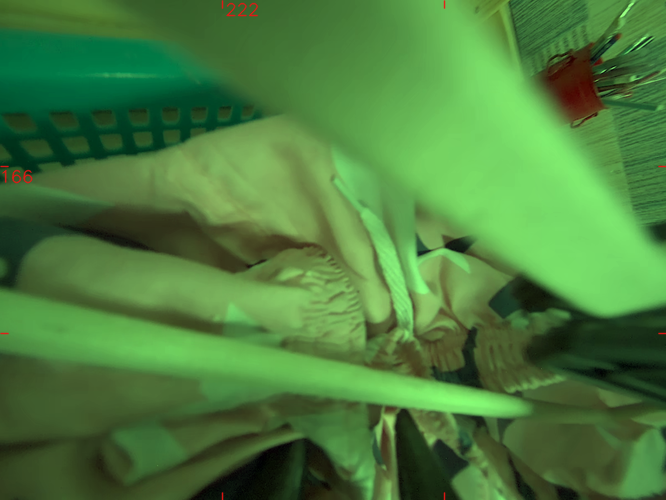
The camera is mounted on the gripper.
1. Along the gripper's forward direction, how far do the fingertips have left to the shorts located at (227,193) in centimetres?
2.0 cm
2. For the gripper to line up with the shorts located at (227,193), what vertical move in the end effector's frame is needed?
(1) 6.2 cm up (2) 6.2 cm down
1
